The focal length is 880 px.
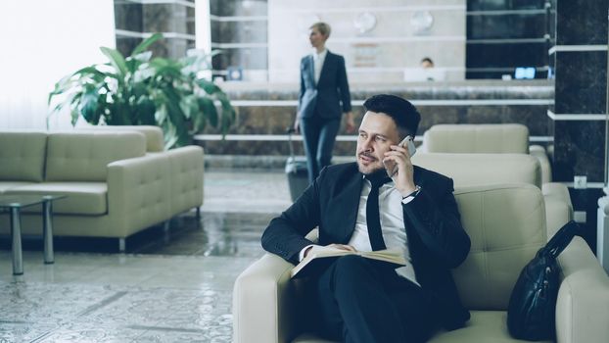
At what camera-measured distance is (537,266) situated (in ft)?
8.27

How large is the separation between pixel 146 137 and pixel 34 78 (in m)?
2.78

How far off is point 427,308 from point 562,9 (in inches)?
164

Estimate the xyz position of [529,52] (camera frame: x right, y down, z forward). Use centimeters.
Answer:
(341, -181, 1330)

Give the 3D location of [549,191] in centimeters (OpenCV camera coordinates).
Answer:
(114, 9, 409)

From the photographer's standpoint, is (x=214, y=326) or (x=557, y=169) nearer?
(x=214, y=326)

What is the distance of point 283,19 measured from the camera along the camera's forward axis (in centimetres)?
1380

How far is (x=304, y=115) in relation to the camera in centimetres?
764

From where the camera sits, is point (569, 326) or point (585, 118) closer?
point (569, 326)

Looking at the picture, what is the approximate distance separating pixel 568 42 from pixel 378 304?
4344mm

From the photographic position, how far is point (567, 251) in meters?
2.81

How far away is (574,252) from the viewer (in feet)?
9.12

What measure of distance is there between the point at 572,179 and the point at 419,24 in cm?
734

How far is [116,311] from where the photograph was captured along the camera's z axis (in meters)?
4.35

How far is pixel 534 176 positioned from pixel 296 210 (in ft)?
3.90

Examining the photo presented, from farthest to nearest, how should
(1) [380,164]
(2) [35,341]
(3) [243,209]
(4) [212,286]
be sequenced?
(3) [243,209], (4) [212,286], (2) [35,341], (1) [380,164]

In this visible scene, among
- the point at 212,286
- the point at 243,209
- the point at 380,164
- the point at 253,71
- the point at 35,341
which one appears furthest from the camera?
the point at 253,71

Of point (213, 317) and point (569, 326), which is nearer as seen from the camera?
point (569, 326)

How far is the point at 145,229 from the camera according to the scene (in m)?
6.72

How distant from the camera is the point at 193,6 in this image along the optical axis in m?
11.9

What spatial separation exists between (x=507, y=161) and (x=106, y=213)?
10.3 feet

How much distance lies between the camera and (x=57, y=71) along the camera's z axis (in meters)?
9.52

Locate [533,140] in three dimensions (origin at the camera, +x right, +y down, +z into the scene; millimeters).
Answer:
(2689, -363, 10305)
